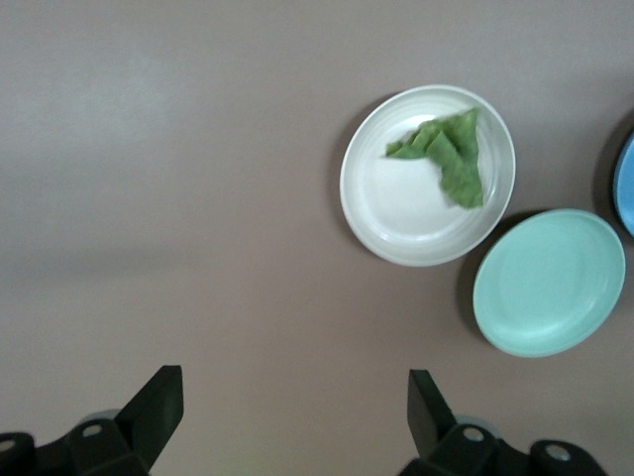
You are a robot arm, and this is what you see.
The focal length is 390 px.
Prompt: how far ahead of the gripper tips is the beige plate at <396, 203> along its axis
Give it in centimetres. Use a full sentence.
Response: The beige plate at <396, 203> lies ahead of the gripper tips, along the gripper axis, by 29.3 centimetres.

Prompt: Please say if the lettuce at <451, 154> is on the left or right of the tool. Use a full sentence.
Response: To center on the lettuce at <451, 154>, the arm must translate right.

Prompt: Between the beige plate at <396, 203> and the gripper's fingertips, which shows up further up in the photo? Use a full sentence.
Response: The beige plate at <396, 203> is further up in the photo.

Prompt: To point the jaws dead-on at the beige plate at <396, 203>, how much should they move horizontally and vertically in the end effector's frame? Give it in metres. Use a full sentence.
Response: The sideways and vertical offset from the gripper's axis to the beige plate at <396, 203> is 0.099 metres right and 0.082 metres up.

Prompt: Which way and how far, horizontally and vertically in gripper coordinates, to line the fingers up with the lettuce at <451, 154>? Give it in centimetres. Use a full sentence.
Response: The alignment correction needed for the lettuce at <451, 154> in the end effector's frame is 15.0 centimetres right and 13.4 centimetres up.

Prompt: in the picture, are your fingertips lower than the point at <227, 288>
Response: Yes.

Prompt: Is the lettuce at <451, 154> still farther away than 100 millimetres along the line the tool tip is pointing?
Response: Yes.

